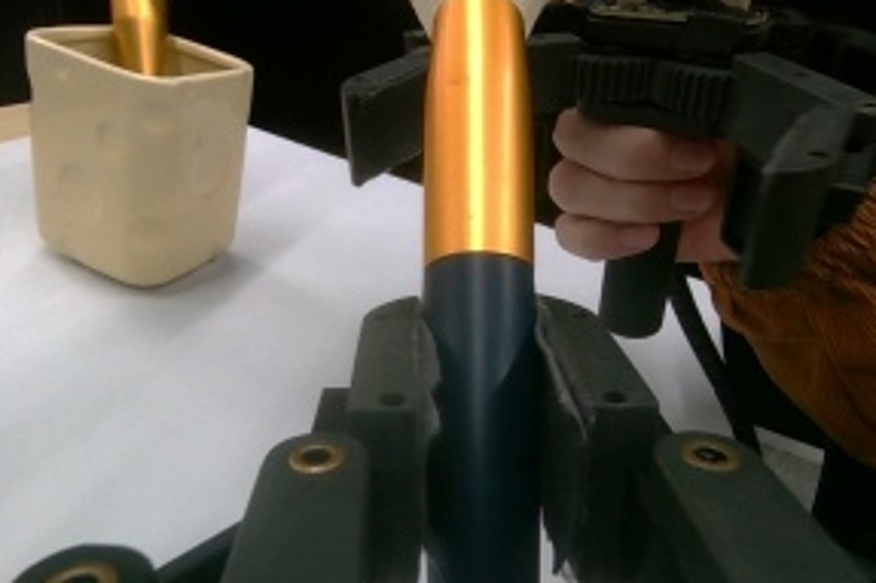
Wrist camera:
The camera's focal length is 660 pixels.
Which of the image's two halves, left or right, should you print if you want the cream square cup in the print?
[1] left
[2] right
[1]
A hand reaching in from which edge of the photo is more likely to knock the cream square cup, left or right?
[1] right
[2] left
[2]
